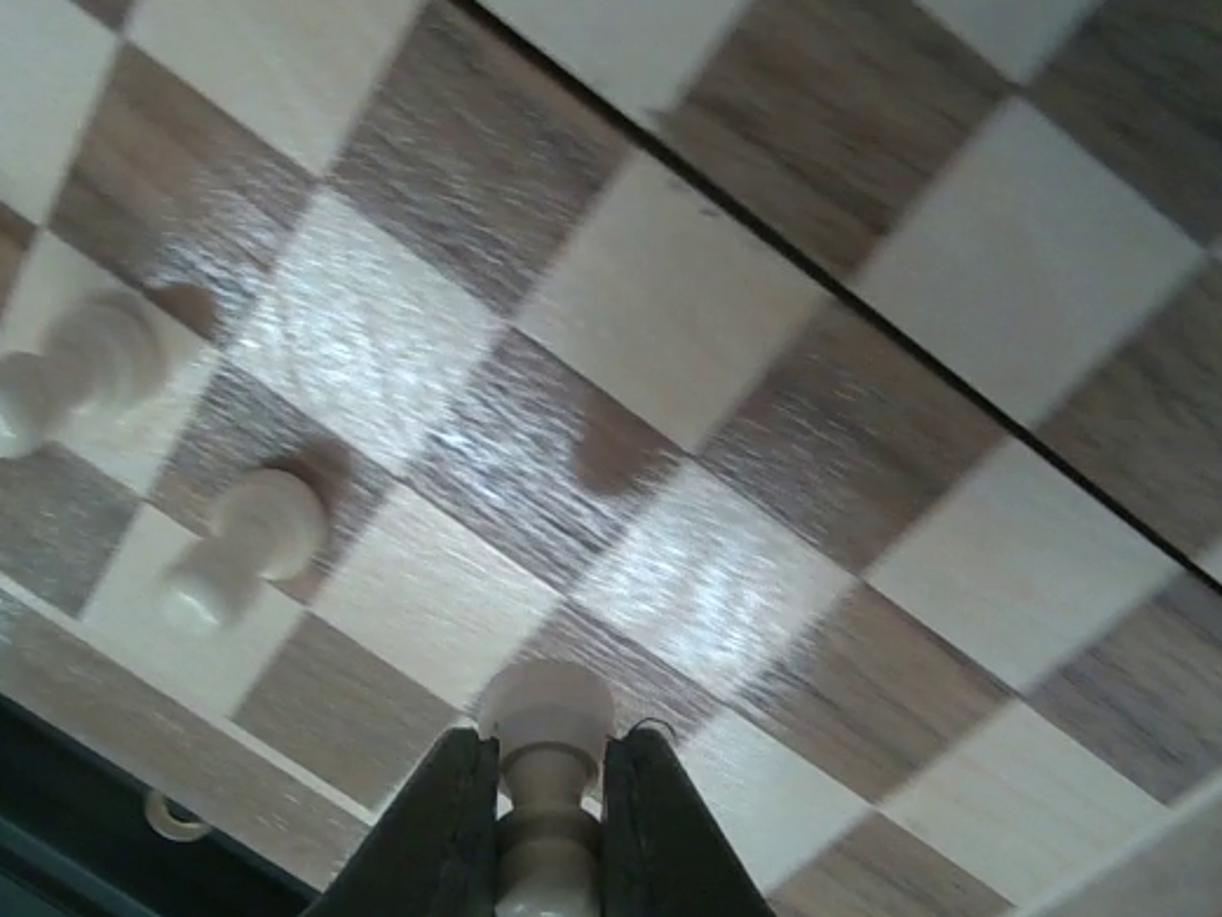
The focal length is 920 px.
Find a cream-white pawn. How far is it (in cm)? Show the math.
Position in the image: (268, 526)
Endpoints: (163, 611), (314, 492)
Span in pixels = √((314 − 163)² + (611 − 492)²) = 192 px
Physical span ≈ 2.8 cm
Depth = focal length × physical span / span in pixels = 920 × 2.8 / 192 = 13.4 cm
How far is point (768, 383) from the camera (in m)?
0.12
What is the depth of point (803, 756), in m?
0.14
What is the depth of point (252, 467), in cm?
13.9
